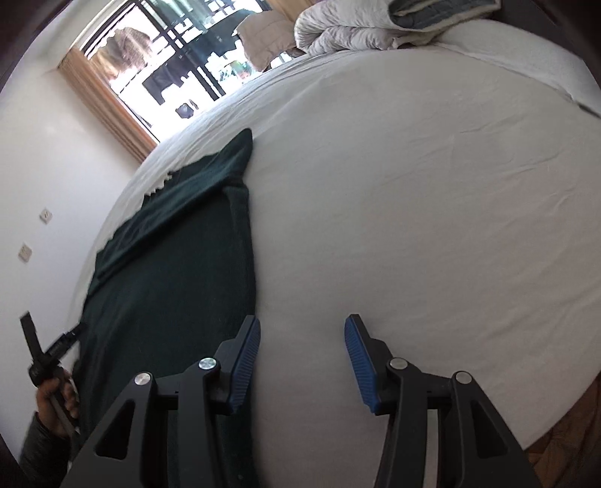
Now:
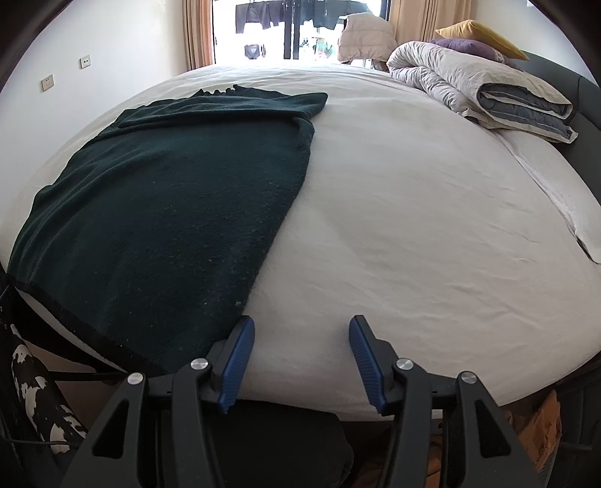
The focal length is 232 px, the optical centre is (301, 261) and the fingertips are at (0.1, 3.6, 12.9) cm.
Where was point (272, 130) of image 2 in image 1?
[210, 219]
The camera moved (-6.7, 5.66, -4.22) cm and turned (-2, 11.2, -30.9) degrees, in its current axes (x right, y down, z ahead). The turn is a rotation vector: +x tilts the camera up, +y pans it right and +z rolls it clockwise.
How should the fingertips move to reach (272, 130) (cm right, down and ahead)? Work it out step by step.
Match in image 1: (210, 219)
Lens distortion: significant, but it mostly cancels in the depth
With the camera's turn undone = (210, 219) rotated by (2, -11.2, 30.9) degrees = (196, 149)
Parallax in x = 196 - 272 = -76 px
Pixels from centre = 196 - 301 = -105 px
Depth = (focal length × move right - pixels from centre × move ahead) / parallax = (232 × (-6.7) - (-105) × (-4.22)) / (-76) = (-1554.4 - 443.1) / (-76) = -1997.5 / (-76) = 26.3 cm
Right of the camera ≈ -3.7 cm
Down from the camera ≈ -17.0 cm
From the fingertips = (right, down, depth) - fingertips = (-3.7, -17.0, 26.3) - (0.1, 3.6, 12.9) = (-3.8, -20.6, 13.4) cm
If I closed now, would that point be between the fingertips? no
